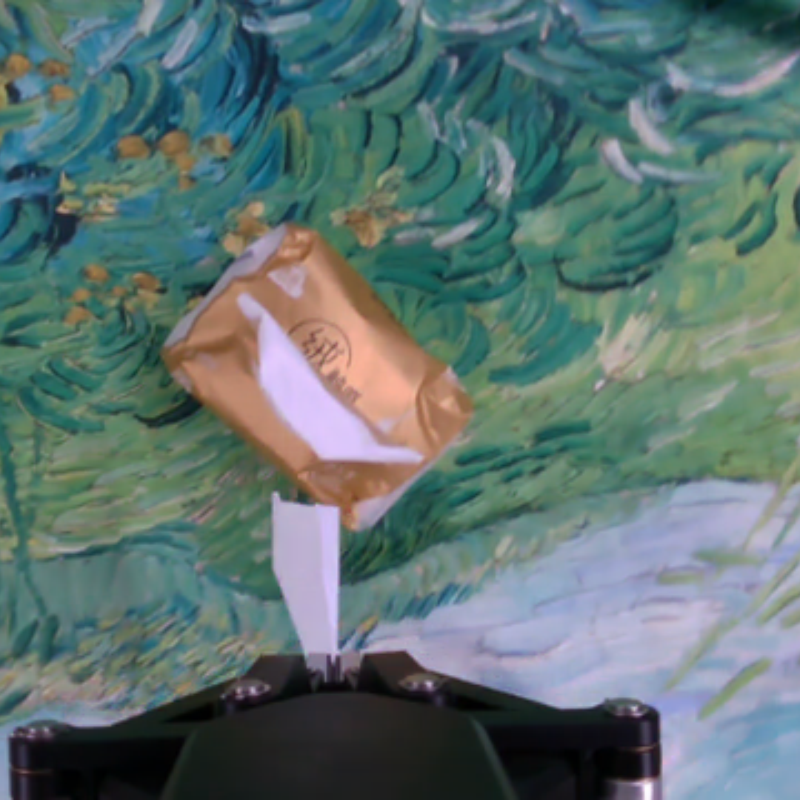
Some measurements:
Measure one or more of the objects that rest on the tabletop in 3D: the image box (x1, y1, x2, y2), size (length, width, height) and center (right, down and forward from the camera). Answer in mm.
gold foil package: [162, 224, 471, 529]; [132, 93, 84]; [-37, -11, 478] mm

